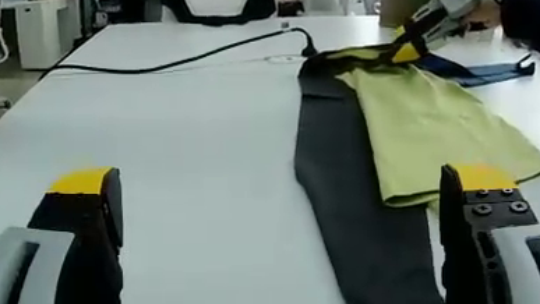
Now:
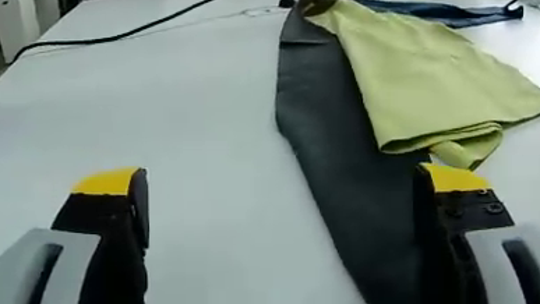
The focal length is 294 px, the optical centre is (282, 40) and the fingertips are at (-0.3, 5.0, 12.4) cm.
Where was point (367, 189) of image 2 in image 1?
[368, 236]
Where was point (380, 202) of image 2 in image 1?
[379, 250]
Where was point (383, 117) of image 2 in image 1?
[389, 173]
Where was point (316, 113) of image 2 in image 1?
[330, 165]
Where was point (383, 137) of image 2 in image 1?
[387, 191]
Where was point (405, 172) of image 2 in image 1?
[402, 224]
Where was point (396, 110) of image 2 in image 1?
[402, 167]
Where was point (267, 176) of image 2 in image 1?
[283, 219]
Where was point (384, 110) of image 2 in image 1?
[391, 166]
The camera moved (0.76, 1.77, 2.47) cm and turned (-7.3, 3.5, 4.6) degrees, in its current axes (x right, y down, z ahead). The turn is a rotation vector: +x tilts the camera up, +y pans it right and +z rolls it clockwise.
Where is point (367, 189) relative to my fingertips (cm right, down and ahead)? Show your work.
Same point in image 1: (368, 236)
Lens distortion: too large to triangulate
Estimated depth ≈ 14.6 cm
Right of the camera ≈ 4.8 cm
Down from the camera ≈ 8.4 cm
Offset = (right, down, depth) − fingertips = (4.8, 8.4, 14.6) − (-0.3, 5.0, 12.4) = (5.1, 3.4, 2.2) cm
Between the fingers? no
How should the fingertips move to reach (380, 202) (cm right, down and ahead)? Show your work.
Same point in image 1: (379, 250)
Lens distortion: too large to triangulate
Estimated depth ≈ 13.5 cm
Right of the camera ≈ 5.3 cm
Down from the camera ≈ 8.8 cm
Offset = (right, down, depth) − fingertips = (5.3, 8.8, 13.5) − (-0.3, 5.0, 12.4) = (5.6, 3.8, 1.1) cm
Between the fingers? no
